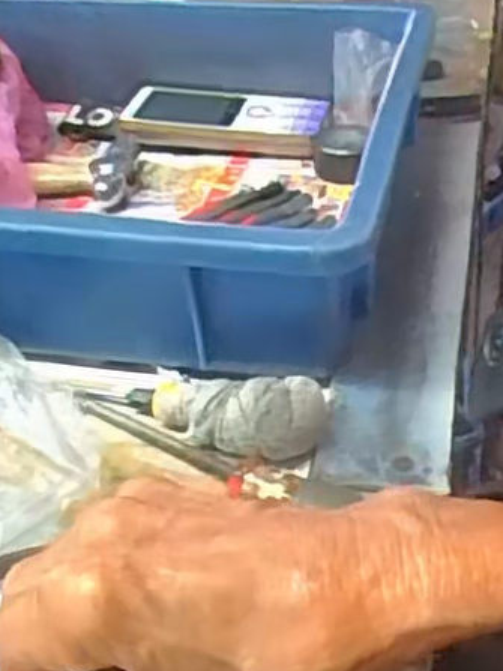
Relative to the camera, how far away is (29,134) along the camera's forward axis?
1.933 ft

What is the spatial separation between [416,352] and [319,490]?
3.92 inches

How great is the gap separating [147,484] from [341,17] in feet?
1.288

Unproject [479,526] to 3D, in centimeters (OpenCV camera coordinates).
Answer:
(5.9, 4.9, 24.3)

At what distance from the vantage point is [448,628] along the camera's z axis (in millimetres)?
229

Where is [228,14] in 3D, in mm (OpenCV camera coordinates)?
(-12, -192, 588)

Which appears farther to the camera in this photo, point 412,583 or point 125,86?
point 125,86

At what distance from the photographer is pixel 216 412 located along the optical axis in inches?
14.49

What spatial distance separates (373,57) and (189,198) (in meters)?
0.134

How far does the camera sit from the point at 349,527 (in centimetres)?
24.4

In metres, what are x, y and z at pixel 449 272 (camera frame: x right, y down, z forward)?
(0.097, -0.031, 0.465)

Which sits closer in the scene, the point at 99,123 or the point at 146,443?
the point at 146,443

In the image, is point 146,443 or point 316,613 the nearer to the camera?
point 316,613

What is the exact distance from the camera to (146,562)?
0.227 m

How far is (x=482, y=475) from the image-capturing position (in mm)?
994

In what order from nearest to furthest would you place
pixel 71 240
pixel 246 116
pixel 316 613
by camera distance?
pixel 316 613 → pixel 71 240 → pixel 246 116

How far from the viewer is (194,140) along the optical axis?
580 millimetres

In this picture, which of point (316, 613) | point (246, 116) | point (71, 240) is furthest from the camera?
point (246, 116)

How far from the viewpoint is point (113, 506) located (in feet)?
0.798

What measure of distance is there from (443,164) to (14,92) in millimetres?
247

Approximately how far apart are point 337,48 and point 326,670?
0.407 meters

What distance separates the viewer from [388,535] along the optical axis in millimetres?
242

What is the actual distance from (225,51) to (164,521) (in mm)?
421
